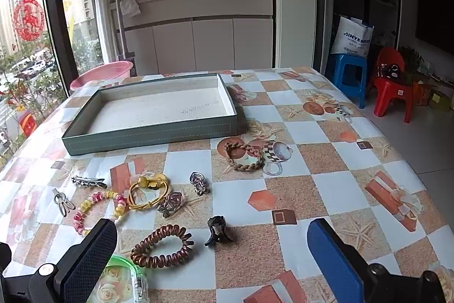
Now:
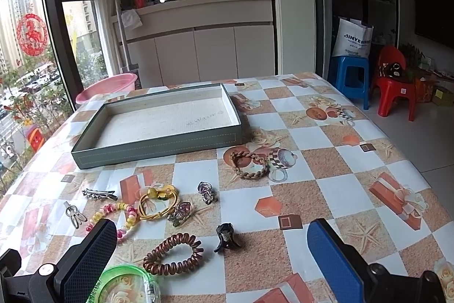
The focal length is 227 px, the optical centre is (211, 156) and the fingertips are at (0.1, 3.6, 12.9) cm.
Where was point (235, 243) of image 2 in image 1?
[226, 236]
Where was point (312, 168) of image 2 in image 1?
[307, 163]
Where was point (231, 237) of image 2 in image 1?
[222, 230]
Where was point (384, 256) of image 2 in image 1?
[379, 256]
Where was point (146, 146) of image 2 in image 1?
[138, 134]
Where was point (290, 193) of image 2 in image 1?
[284, 188]
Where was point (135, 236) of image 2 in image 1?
[123, 226]
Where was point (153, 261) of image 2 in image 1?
[141, 253]
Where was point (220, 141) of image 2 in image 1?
[214, 131]
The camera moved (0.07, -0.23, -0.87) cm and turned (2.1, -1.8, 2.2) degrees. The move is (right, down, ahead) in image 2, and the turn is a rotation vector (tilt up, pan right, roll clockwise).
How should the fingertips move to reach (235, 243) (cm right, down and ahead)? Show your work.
Same point in image 1: (226, 236)
Lens distortion: small
With the camera's turn undone = (226, 236) rotated by (-2.1, 1.8, -2.2) degrees = (237, 245)
Disparity in x = 237 - 235 = 2 px, too small to triangulate
Estimated depth ≈ 21.3 cm
Right of the camera ≈ 2.4 cm
Down from the camera ≈ 8.6 cm
From the fingertips = (right, down, depth) - fingertips = (2.4, 8.6, 21.3) - (0.1, 3.6, 12.9) = (2.3, 5.0, 8.4) cm
Would the fingertips close on that exact spot? no
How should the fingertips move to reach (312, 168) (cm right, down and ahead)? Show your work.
Same point in image 1: (307, 163)
Lens distortion: small
With the camera's turn undone = (307, 163) rotated by (-2.1, 1.8, -2.2) degrees = (316, 168)
Disparity in x = 316 - 312 = 4 px, too small to triangulate
Estimated depth ≈ 29.2 cm
Right of the camera ≈ 14.0 cm
Down from the camera ≈ 1.7 cm
From the fingertips = (right, down, depth) - fingertips = (14.0, 1.7, 29.2) - (0.1, 3.6, 12.9) = (13.9, -1.9, 16.3) cm
Would the fingertips close on that exact spot? no
